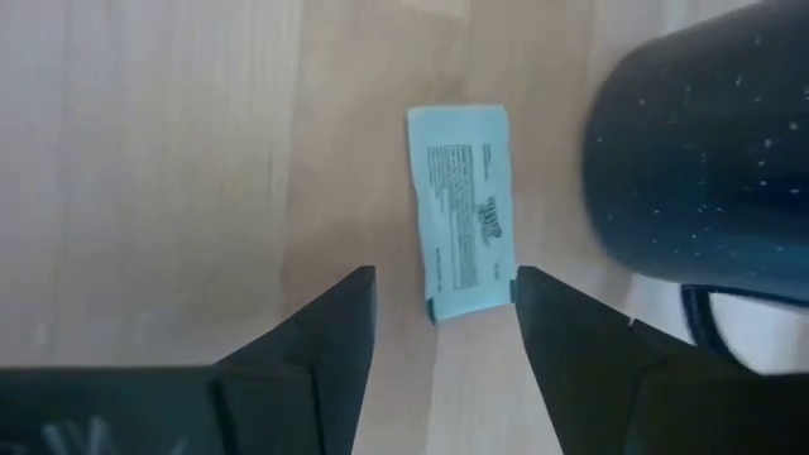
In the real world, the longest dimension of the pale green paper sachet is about 6.4 cm.
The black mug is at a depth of 10.9 cm.
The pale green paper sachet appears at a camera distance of 12.8 cm.
